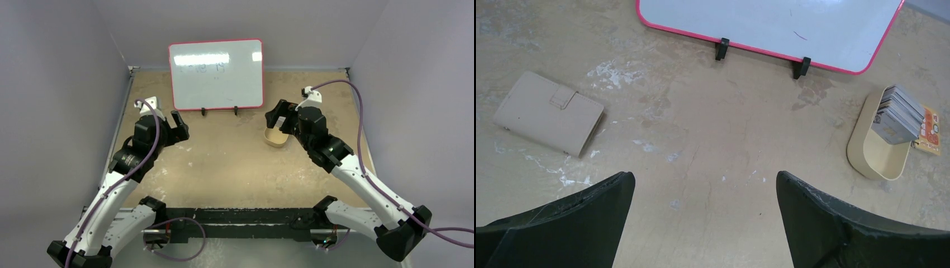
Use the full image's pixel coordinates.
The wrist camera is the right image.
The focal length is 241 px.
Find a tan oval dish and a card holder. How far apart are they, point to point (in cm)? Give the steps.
Tan oval dish: at (876, 159), depth ≈ 48.0 cm
Card holder: at (548, 113), depth ≈ 30.0 cm
Offset across the image ≈ 53.8 cm
Depth offset = 48.0 - 30.0 = 18.0 cm
Straight-line distance = √(offset across the image² + depth offset²) = √(53.8² + 18.0²) = 56.7 cm
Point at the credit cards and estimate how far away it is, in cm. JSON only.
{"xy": [898, 114], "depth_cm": 43.6}
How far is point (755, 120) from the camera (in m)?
0.412
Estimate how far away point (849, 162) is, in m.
0.459
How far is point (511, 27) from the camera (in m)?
0.322
